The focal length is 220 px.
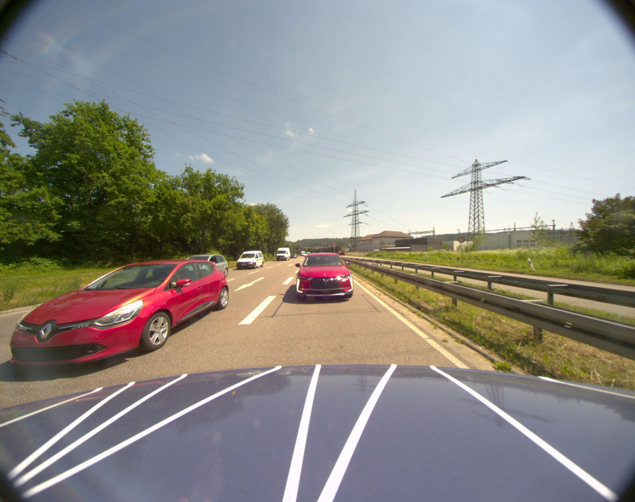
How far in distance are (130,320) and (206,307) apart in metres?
1.97

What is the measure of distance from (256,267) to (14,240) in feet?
54.8

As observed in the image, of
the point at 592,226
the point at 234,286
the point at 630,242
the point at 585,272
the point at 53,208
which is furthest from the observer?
the point at 592,226

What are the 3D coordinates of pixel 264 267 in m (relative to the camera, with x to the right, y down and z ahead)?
(-5.92, 1.57, 24.39)

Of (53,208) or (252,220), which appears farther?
(252,220)

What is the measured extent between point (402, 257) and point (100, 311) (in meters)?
45.7

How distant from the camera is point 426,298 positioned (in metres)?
6.69

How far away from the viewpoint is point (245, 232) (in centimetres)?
3269

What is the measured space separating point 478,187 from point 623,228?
41.1 m

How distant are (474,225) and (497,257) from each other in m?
36.4

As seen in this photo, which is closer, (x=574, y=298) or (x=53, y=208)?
(x=574, y=298)

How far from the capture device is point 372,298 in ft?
25.1

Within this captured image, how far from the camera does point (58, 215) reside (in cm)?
1712

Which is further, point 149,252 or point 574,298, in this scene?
point 149,252

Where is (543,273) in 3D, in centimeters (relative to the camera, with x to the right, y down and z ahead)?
(1588, 140, 1580)

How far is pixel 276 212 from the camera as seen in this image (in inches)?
2090

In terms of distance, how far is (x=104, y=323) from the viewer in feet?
10.1

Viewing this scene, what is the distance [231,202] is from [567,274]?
93.1 ft

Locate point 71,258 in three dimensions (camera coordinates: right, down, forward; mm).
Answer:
(-20868, 412, 18791)

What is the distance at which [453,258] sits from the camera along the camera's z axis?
3199 centimetres

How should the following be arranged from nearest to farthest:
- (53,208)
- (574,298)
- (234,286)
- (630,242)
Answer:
(574,298), (234,286), (53,208), (630,242)

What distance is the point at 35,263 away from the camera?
15.5 meters

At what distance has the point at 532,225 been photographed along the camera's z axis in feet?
87.5
